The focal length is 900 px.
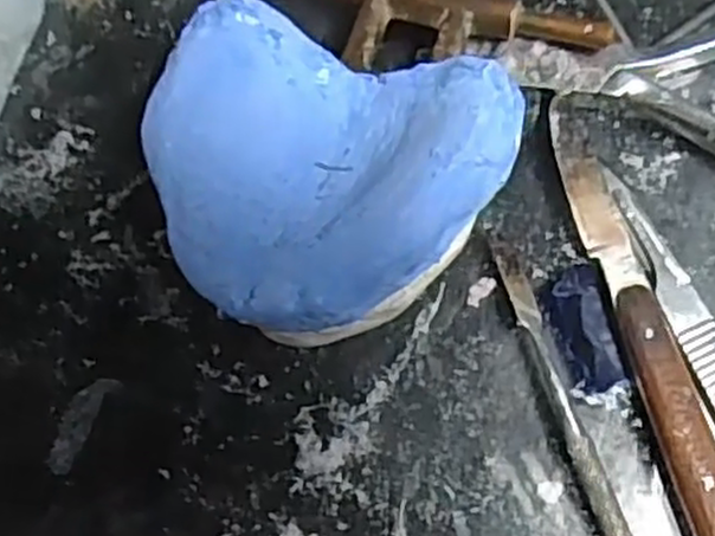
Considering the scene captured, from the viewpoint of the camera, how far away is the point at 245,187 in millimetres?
163

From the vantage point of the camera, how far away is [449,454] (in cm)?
18.2

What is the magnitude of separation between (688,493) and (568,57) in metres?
0.092

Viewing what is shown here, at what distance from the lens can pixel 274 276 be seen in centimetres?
14.7

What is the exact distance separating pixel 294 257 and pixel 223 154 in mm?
27

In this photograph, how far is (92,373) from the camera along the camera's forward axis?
0.195 meters

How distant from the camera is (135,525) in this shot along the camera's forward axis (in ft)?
0.610

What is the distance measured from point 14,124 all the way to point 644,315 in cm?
14.2

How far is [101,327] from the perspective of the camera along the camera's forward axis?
0.646 ft

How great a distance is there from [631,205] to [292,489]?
9.2 cm

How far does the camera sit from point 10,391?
19.5 centimetres

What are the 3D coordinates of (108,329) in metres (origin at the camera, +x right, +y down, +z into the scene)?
(-0.053, 0.014, 0.197)

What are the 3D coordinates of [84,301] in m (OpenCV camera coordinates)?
(-0.059, 0.008, 0.198)

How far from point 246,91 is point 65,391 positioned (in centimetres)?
7.6

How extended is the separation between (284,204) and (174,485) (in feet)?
0.216

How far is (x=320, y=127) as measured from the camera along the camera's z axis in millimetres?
175

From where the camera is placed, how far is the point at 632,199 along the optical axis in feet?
0.616

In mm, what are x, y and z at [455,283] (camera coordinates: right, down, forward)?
(21, 4, 190)
